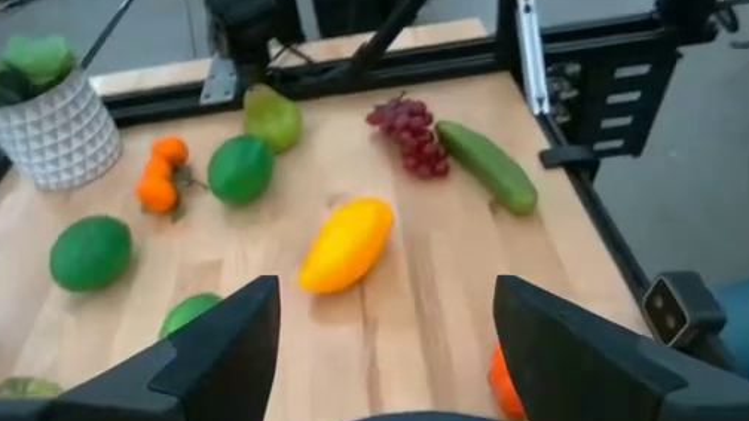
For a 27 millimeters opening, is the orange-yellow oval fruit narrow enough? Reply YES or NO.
NO

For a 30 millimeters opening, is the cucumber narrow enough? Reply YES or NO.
NO

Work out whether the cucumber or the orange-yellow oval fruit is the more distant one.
the cucumber

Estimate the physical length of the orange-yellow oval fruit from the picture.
approx. 105 millimeters

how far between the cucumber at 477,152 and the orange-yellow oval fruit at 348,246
approx. 189 millimeters

